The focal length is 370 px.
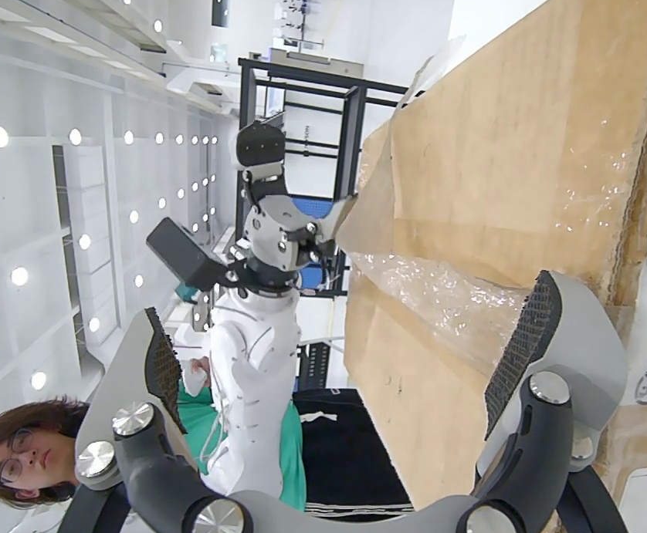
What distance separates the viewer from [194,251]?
32.1 centimetres

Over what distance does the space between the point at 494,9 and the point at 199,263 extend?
17.89 inches

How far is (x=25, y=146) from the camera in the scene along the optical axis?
4491 mm

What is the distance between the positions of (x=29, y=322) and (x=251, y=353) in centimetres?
557.1

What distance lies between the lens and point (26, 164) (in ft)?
14.86

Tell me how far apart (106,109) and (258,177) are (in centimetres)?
634.9

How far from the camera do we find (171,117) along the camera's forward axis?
639.1cm

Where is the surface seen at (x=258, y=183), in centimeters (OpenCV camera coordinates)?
(-6.8, -8.3, 37.9)

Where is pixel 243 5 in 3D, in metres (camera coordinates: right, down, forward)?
(-1.147, -3.613, 5.224)

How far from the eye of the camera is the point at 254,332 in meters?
0.45

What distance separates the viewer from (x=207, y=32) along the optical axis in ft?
18.24

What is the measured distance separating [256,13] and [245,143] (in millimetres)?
6035

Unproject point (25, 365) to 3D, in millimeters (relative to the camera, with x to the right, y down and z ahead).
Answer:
(-3601, 1180, 4759)

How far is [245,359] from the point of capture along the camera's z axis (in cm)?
46.3

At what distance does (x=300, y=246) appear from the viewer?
37.4 cm

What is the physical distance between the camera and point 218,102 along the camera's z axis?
20.373 ft
